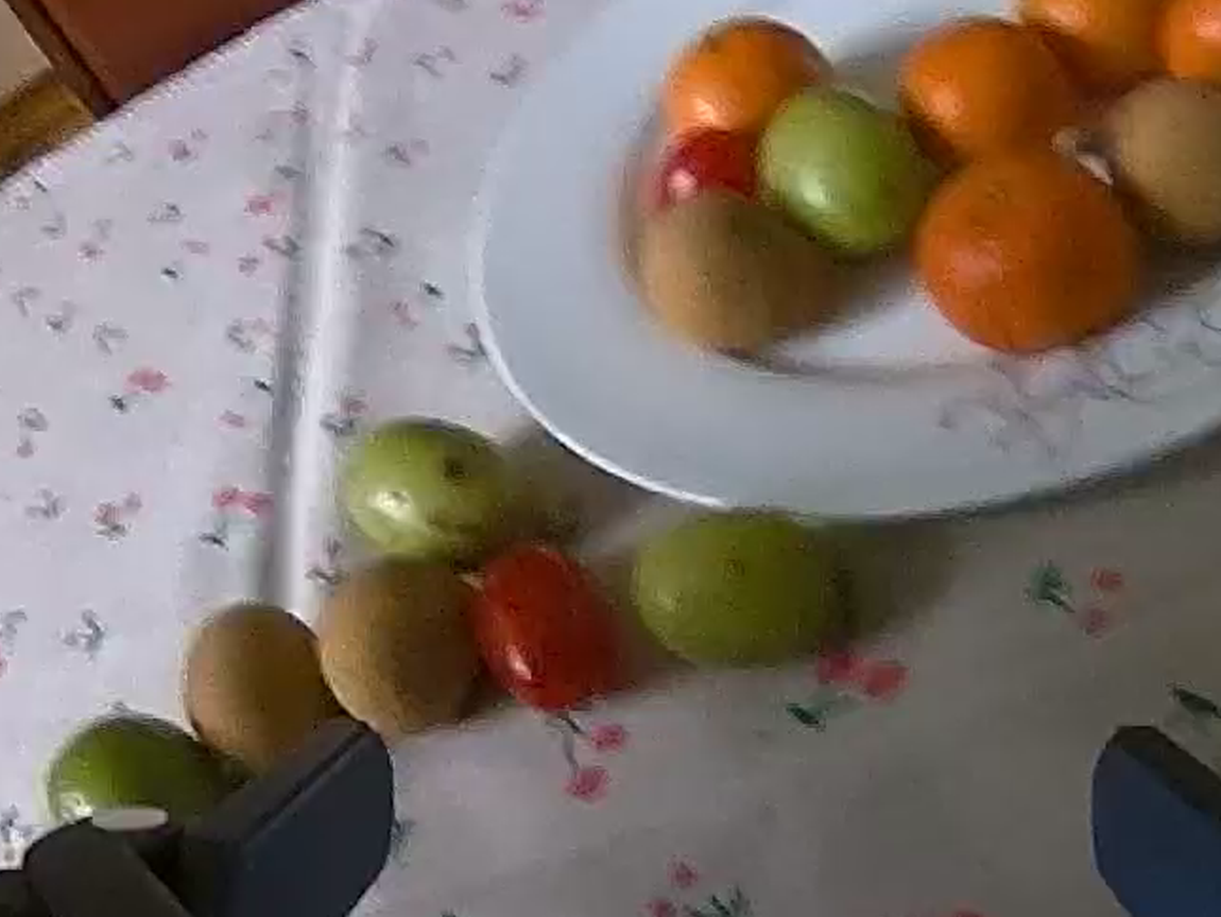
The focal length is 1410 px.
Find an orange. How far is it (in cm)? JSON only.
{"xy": [1025, 242], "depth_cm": 20.5}
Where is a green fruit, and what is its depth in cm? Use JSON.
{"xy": [732, 583], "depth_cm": 19.5}
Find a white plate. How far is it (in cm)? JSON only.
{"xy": [877, 413], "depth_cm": 21.7}
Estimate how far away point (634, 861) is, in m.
0.192
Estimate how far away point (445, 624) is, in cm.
21.7
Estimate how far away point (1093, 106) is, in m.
0.246
